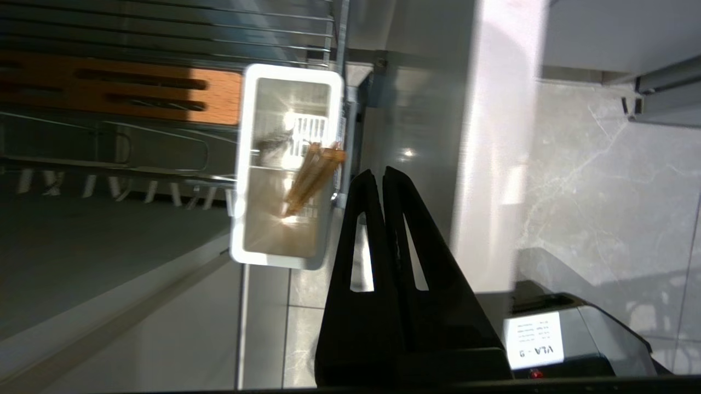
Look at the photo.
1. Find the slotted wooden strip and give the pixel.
(121,93)
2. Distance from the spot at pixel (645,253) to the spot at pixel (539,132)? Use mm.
411
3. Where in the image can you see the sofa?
not in frame
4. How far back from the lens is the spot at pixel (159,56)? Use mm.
334
